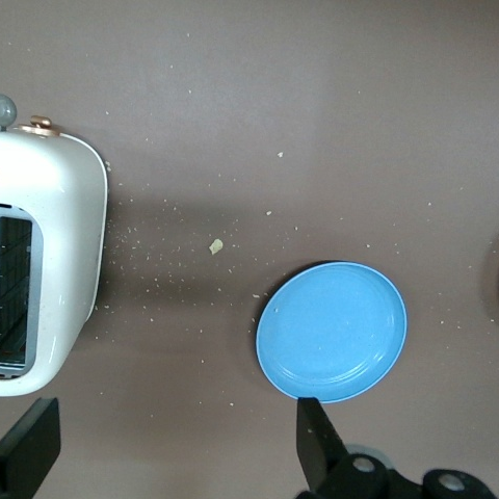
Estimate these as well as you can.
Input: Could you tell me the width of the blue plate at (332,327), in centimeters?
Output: ~19.7 centimeters.
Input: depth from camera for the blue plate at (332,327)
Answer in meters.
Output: ~0.529 meters.
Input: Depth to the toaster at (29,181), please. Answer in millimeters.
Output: ~297 millimeters.
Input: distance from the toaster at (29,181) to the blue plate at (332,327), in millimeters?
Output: ~406 millimeters.
